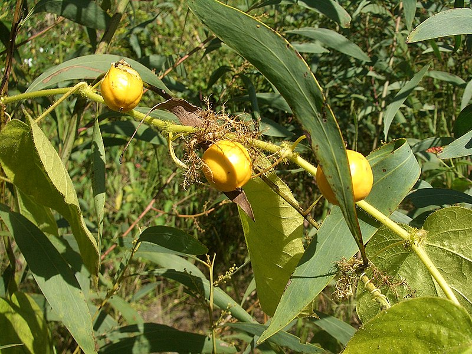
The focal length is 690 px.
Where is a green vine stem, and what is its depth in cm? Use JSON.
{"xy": [258, 146], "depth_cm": 33.2}
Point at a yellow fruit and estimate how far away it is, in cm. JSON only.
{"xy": [356, 174], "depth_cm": 29.4}
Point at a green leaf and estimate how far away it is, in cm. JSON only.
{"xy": [338, 236], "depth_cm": 33.1}
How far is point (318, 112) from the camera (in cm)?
27.7
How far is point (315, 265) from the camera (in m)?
0.323
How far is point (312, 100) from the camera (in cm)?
27.7
